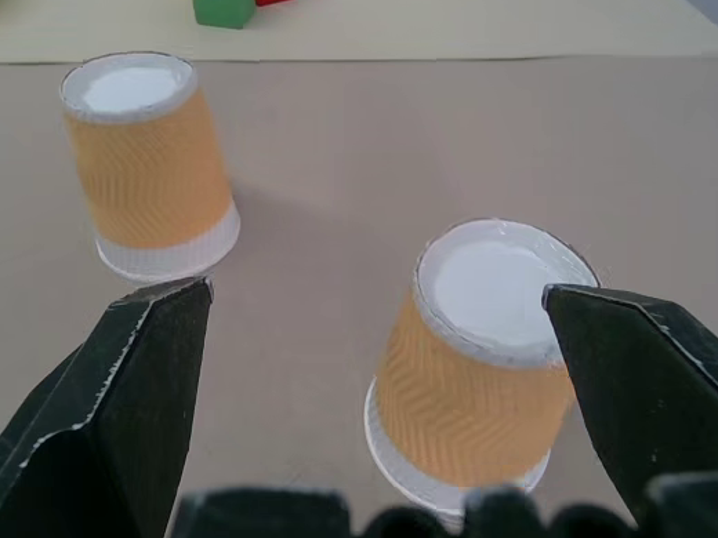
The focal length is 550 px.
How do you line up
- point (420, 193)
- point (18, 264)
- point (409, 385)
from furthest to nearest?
point (420, 193) → point (18, 264) → point (409, 385)

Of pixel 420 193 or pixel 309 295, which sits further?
pixel 420 193

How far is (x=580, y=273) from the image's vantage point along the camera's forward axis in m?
0.162

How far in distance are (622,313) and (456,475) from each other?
0.123 m

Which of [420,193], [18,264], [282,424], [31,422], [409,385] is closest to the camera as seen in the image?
[31,422]

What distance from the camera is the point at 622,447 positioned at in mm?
80

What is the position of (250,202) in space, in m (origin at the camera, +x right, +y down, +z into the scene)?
(-0.060, -0.037, 0.301)

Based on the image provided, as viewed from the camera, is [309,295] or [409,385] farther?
[309,295]

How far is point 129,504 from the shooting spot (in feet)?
0.202

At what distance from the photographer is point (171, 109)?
0.216 metres

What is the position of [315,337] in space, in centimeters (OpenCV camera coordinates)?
(-1.9, 3.0, 24.2)

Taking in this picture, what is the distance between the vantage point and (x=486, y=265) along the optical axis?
166 mm

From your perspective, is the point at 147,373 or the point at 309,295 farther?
the point at 309,295

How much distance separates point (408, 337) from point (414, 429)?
0.118 feet

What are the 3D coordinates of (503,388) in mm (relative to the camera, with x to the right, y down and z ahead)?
(40, 33, 152)

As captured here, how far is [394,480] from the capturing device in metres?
0.200

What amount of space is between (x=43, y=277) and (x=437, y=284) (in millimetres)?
196

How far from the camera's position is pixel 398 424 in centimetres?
19.0

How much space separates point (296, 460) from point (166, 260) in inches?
4.44

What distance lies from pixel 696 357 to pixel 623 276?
233mm

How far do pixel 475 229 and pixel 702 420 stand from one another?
11.6 cm

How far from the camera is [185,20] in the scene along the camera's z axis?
45.3 centimetres

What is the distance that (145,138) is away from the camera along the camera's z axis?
0.707 ft
